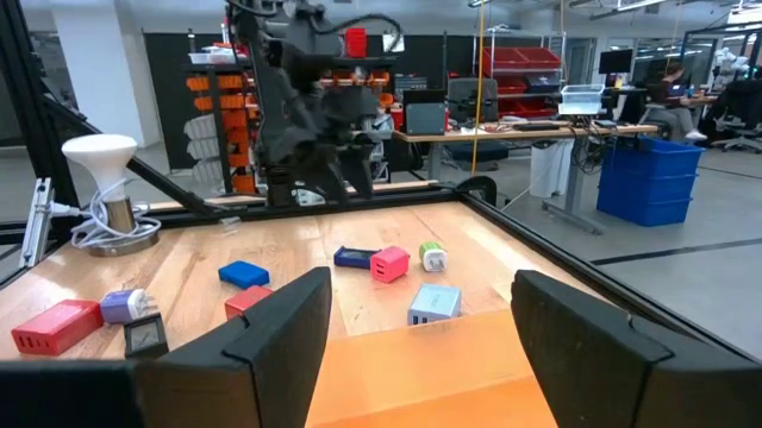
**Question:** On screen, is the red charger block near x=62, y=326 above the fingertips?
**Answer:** no

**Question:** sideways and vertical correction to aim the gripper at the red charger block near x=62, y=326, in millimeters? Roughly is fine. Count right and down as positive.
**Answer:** [-321, +173]

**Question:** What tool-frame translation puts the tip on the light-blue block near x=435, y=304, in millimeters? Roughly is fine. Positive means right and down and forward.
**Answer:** [+41, +164, +237]

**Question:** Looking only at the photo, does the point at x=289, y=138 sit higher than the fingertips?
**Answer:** yes

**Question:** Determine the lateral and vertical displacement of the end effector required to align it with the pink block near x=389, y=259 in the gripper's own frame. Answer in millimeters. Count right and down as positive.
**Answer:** [-4, +161]

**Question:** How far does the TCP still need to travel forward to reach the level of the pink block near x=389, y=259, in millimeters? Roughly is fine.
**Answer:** 331

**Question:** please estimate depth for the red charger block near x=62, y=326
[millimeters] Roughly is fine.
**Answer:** 368

